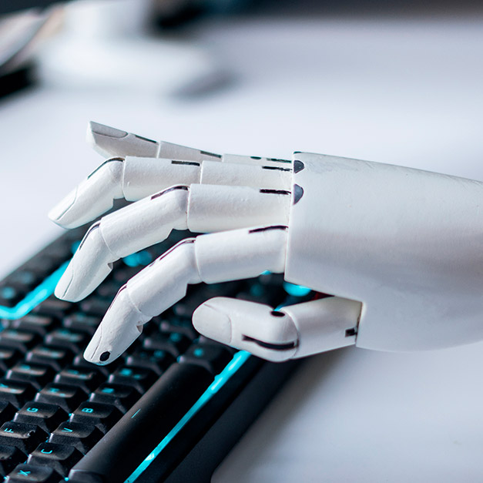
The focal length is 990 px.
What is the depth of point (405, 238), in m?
0.288
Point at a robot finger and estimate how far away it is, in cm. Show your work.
Location: (157, 180)
Edge pixels: (51, 210), (289, 166)
Span in pixels = sqrt((289 - 51)^2 + (210 - 166)^2) = 242 px
True span ≈ 7.6 cm
Distance from the camera = focal length * true span / span in pixels = 990 * 7.6 / 242 = 31.1 cm
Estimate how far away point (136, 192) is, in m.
0.313
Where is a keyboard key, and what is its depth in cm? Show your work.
Location: (41, 415)
Edge pixels: (16, 414), (67, 417)
Span in pixels = sqrt((67 - 16)^2 + (417 - 414)^2) = 51 px
True span ≈ 1.7 cm
Distance from the camera = focal length * true span / span in pixels = 990 * 1.7 / 51 = 33.0 cm
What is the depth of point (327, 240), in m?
0.286
